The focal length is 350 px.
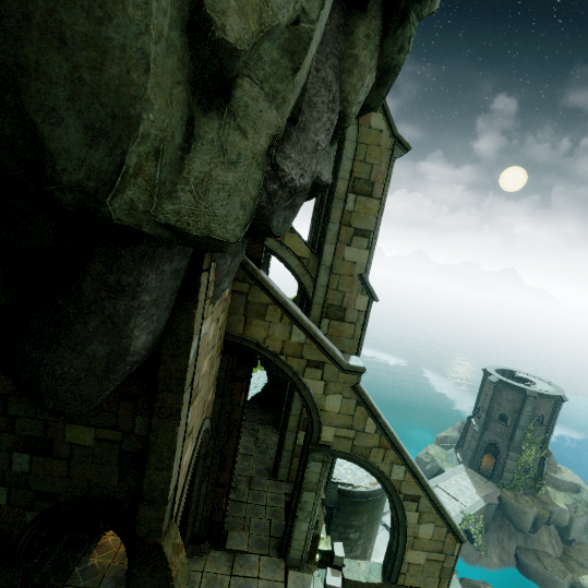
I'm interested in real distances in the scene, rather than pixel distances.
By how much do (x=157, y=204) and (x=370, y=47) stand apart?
18.8 ft

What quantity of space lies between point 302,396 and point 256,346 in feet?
7.38

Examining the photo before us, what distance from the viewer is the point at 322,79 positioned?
22.3ft

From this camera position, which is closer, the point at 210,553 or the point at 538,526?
the point at 210,553

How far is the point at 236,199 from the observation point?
5.28 metres

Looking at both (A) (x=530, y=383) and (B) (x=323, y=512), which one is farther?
(A) (x=530, y=383)

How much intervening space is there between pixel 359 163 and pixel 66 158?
11.8 meters

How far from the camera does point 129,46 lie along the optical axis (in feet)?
12.4

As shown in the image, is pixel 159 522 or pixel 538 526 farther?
pixel 538 526

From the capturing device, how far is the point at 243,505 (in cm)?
1443

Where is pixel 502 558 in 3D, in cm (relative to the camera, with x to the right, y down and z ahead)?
(1840, 2330, 3009)

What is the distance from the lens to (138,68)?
154 inches

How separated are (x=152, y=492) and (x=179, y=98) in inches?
283

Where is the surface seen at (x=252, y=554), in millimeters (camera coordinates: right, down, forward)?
(-1441, 9152, 12209)

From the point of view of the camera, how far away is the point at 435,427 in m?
74.7

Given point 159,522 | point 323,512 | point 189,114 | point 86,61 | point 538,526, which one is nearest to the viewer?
point 86,61

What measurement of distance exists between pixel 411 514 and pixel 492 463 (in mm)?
31801

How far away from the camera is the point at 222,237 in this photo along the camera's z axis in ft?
17.4

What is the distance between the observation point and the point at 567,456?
7012 centimetres

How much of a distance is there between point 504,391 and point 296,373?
30.8m

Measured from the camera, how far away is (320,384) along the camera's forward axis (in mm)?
11167

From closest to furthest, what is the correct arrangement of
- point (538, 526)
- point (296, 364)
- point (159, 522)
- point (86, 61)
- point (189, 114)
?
1. point (86, 61)
2. point (189, 114)
3. point (159, 522)
4. point (296, 364)
5. point (538, 526)

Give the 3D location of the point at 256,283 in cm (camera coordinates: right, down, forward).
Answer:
(-110, -32, 1051)
